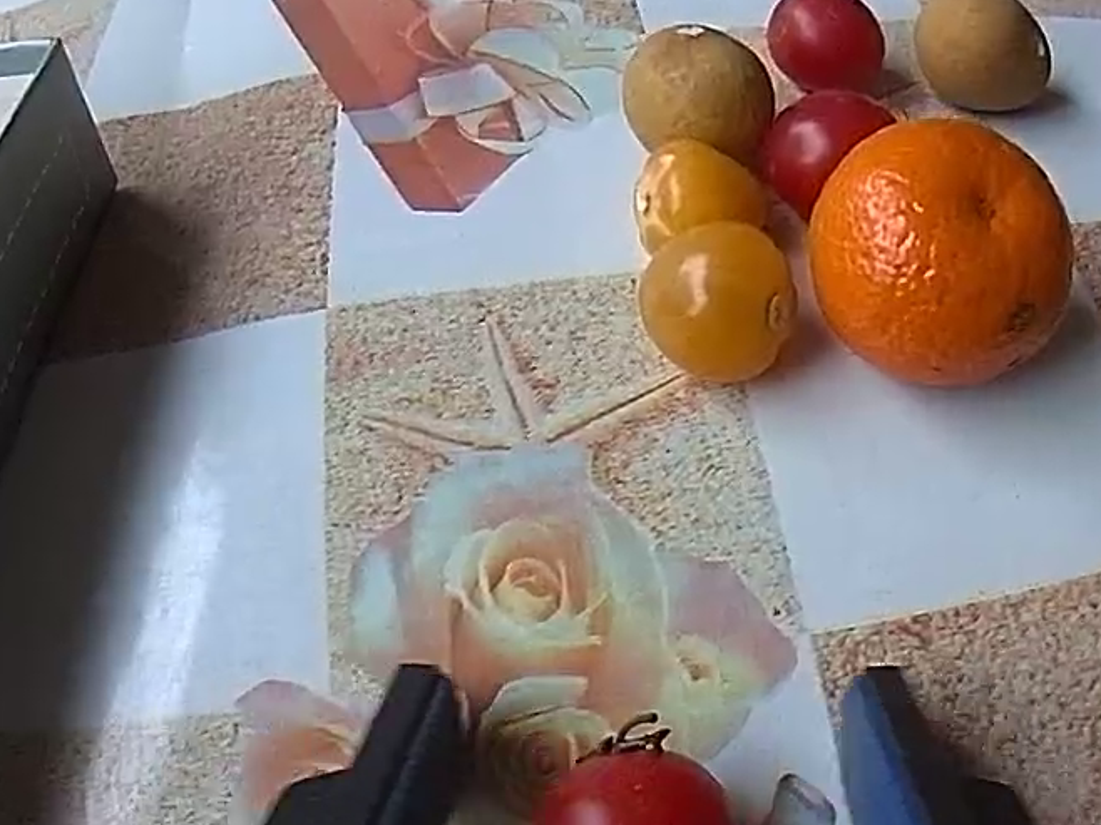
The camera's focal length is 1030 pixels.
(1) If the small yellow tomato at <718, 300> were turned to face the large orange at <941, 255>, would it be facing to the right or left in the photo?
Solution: right
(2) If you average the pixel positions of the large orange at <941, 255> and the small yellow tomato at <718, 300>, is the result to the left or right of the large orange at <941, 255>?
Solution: left
